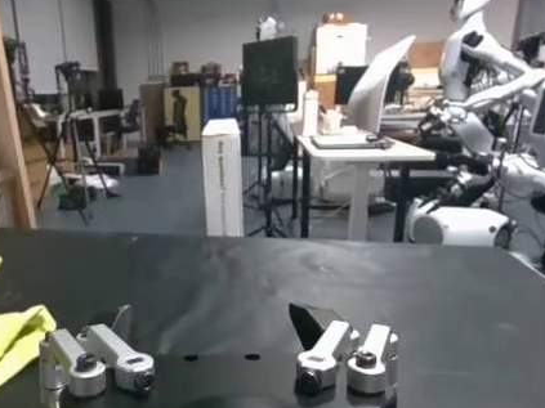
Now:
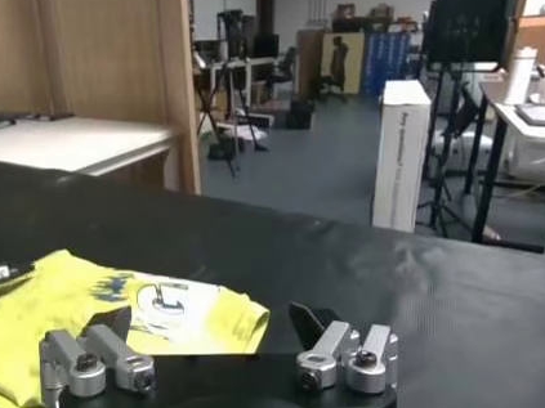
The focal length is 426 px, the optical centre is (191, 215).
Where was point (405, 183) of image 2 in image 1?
[229, 205]
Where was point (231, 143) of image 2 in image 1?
[81, 192]
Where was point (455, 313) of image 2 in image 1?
[244, 293]
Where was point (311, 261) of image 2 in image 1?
[121, 271]
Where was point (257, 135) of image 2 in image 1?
[108, 183]
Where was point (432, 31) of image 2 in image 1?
[244, 80]
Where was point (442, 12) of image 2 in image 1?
[249, 64]
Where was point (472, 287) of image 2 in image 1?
[261, 271]
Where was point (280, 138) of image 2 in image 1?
[131, 184]
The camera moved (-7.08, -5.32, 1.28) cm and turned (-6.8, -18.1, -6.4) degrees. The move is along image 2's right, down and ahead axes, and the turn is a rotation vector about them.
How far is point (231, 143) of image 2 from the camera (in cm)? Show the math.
Match in image 1: (81, 192)
Lens distortion: small
With the camera's turn undone = (81, 192) rotated by (6.8, 18.1, 6.4) degrees = (223, 137)
Parallax in x = 223 − 231 = -8 px, too small to triangulate
Estimated depth ≈ 411.2 cm
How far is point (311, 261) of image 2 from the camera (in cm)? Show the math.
Match in image 1: (121, 271)
Lens distortion: small
With the camera's turn undone = (121, 271) rotated by (6.8, 18.1, 6.4) degrees = (254, 219)
Parallax in x = 254 − 311 = -57 px
Pixels from centre = 254 − 191 = 63 px
Depth = (focal length × move right − pixels from centre × move ahead) / parallax = (426 × (-7.08) − 63 × 1.28) / (-57) = (-3016.08 − 80.64) / (-57) = -3096.72 / (-57) = 54.3 cm
